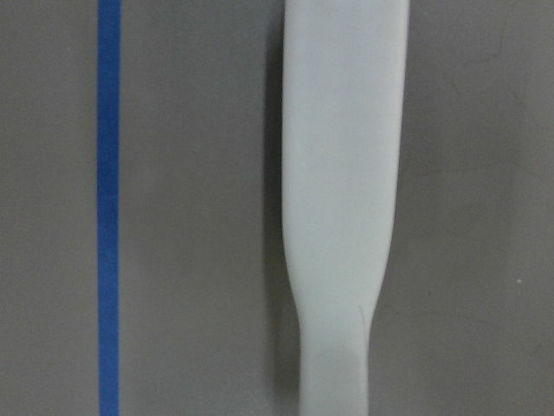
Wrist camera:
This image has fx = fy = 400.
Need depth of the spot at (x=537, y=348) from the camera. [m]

Its depth is about 0.199 m.

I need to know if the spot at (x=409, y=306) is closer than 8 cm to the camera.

No.

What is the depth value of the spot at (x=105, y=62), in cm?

Approximately 17.6 cm.

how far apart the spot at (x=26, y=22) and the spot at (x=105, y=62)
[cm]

That's roughly 3.7 cm.

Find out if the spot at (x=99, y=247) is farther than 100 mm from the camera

Yes.

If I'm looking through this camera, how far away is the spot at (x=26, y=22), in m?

Approximately 0.173 m.

